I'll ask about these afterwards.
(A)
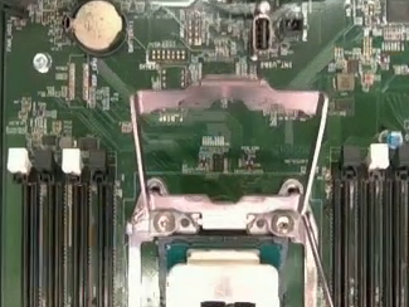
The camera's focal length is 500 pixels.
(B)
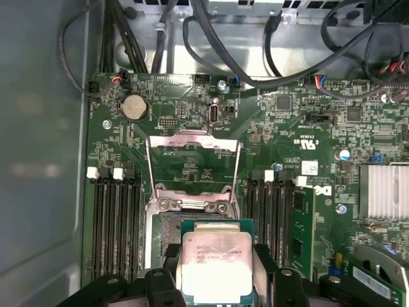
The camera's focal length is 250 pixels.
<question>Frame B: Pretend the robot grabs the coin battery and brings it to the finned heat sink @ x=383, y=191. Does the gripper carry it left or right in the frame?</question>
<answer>Right.</answer>
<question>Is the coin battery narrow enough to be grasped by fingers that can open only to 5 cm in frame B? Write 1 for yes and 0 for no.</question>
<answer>1</answer>
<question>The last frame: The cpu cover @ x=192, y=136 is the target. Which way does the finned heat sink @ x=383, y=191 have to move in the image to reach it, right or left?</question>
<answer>Left.</answer>
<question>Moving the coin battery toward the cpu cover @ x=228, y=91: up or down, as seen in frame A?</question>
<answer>Down.</answer>
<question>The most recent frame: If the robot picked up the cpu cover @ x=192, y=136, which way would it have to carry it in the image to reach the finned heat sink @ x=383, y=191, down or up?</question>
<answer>Down.</answer>
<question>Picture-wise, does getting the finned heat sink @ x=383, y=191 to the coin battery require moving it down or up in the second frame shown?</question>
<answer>Up.</answer>
